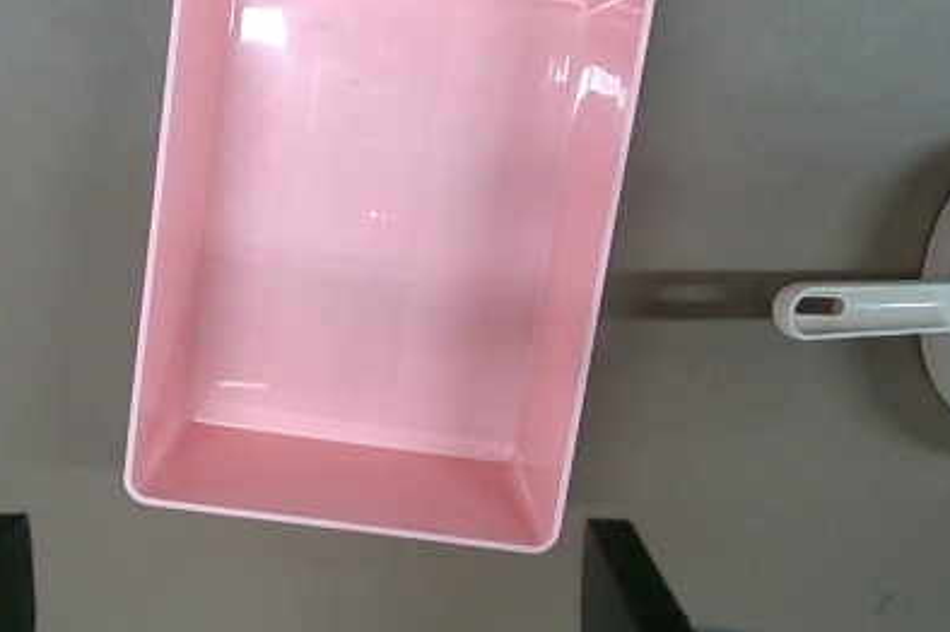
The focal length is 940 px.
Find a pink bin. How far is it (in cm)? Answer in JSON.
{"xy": [374, 235], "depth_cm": 58.8}
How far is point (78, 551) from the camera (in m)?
0.619
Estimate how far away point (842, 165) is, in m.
0.588
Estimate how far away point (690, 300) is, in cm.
59.9
